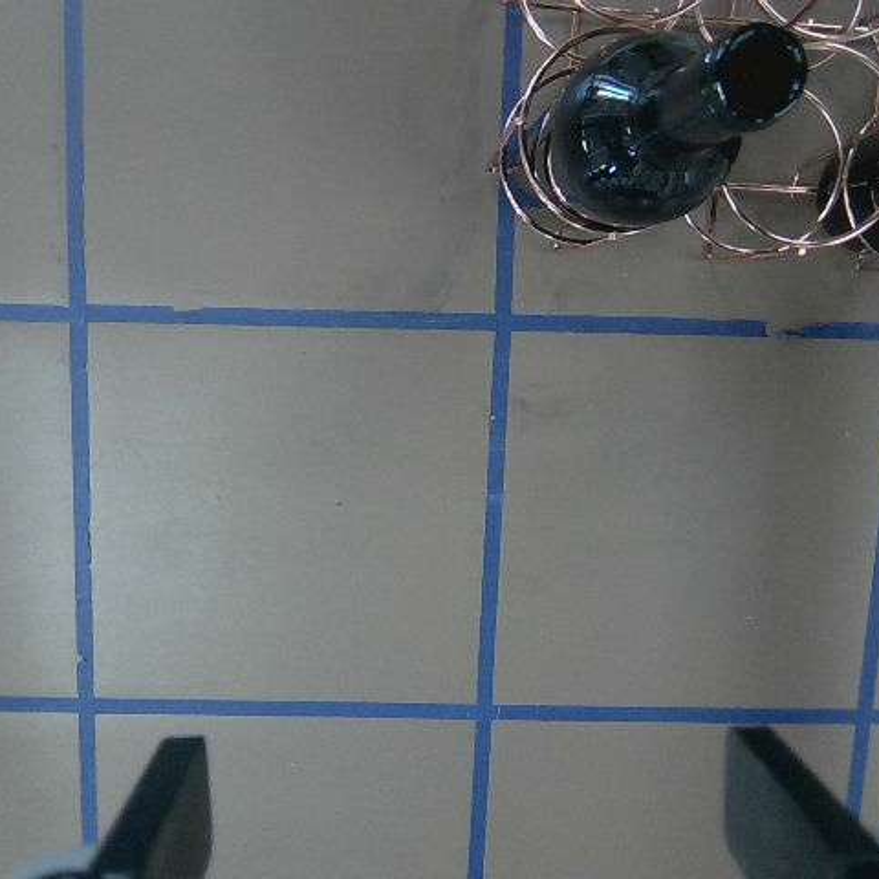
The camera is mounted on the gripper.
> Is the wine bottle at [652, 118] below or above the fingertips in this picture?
above
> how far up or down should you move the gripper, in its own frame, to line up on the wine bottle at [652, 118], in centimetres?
up: 15.5 cm
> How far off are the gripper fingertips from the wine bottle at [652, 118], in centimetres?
about 22.1 cm
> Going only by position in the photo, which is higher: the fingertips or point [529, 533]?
point [529, 533]
